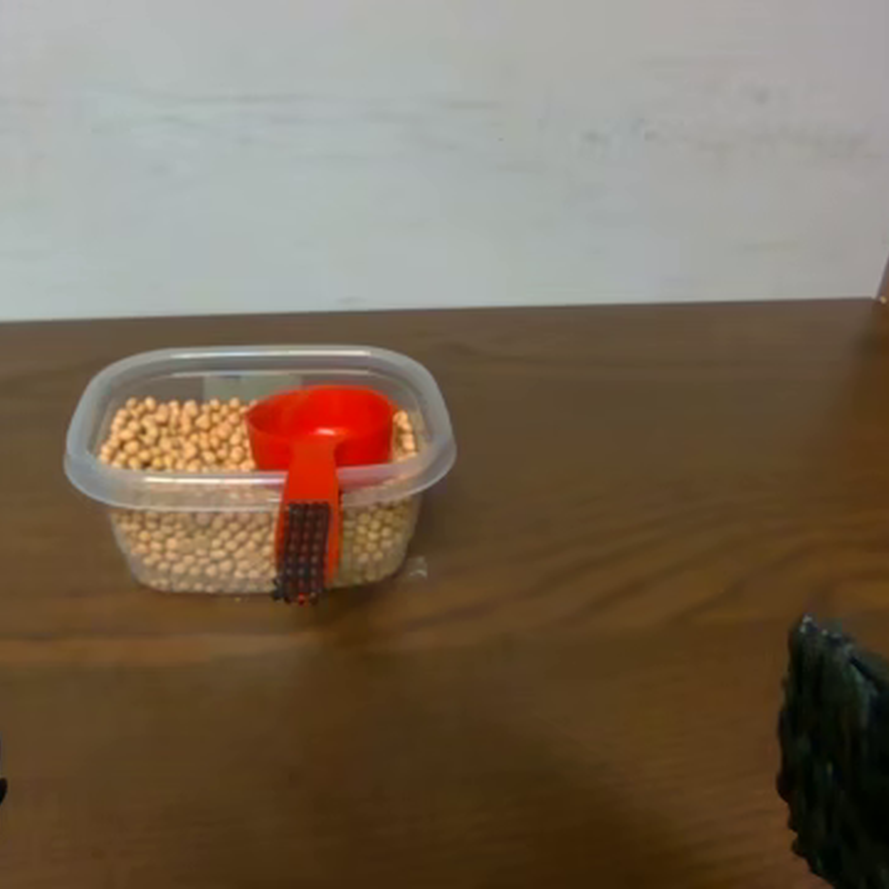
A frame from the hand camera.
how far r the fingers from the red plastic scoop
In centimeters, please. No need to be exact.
Roughly 23cm
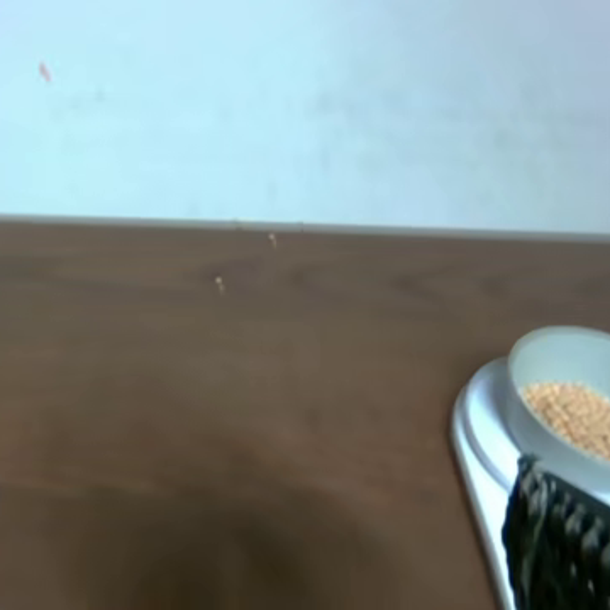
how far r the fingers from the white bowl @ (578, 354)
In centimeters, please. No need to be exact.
Roughly 38cm
